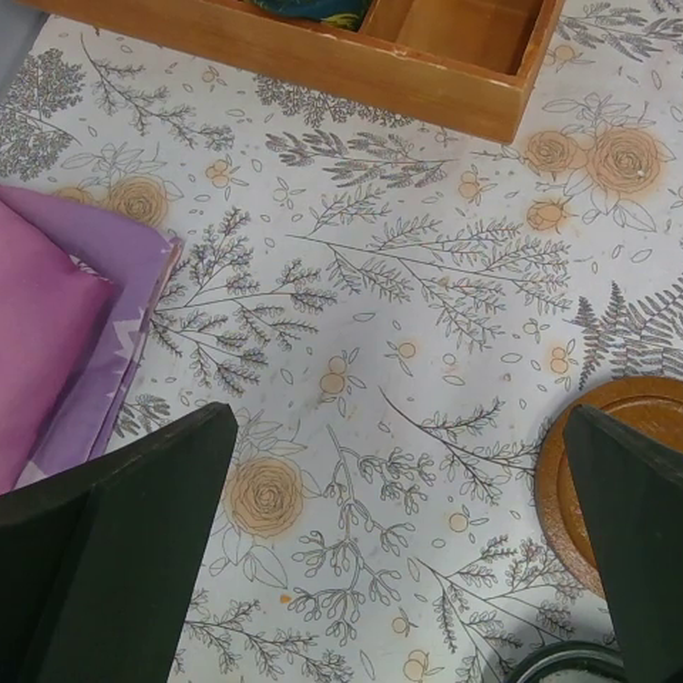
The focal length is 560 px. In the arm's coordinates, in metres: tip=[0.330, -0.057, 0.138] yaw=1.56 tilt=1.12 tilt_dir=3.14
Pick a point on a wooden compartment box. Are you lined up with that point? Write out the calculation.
Wooden compartment box: at (380, 60)
Going straight down, the gripper lands at: (410, 450)
Offset right in the image: about -0.014 m
Offset up in the image: about 0.194 m
Image right, in the arm's axes = (cos(yaw), sin(yaw)) = (cos(1.56), sin(1.56)) = (0.011, 1.000)
Image up, in the arm's axes = (-sin(yaw), cos(yaw)) = (-1.000, 0.011)
Move = offset right * image right + offset up * image up = -0.014 * (0.011, 1.000) + 0.194 * (-1.000, 0.011) = (-0.194, -0.012) m
Target = tip + move = (0.330, -0.057) + (-0.194, -0.012) = (0.136, -0.069) m
Distance to move = sqrt((-0.194)^2 + (-0.012)^2) = 0.194 m
Lined up (within 0.02 m)? 0.194 >= 0.02, so no
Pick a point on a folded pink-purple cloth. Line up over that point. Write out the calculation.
Folded pink-purple cloth: at (24, 342)
Going straight down, the gripper lands at: (410, 450)
Offset right in the image: about -0.176 m
Offset up in the image: about 0.046 m
Image right, in the arm's axes = (cos(yaw), sin(yaw)) = (cos(1.56), sin(1.56)) = (0.011, 1.000)
Image up, in the arm's axes = (-sin(yaw), cos(yaw)) = (-1.000, 0.011)
Move = offset right * image right + offset up * image up = -0.176 * (0.011, 1.000) + 0.046 * (-1.000, 0.011) = (-0.048, -0.175) m
Target = tip + move = (0.330, -0.057) + (-0.048, -0.175) = (0.282, -0.232) m
Distance to move = sqrt((-0.048)^2 + (-0.175)^2) = 0.181 m
Lined up before moving (within 0.02 m)? 0.181 >= 0.02, so no
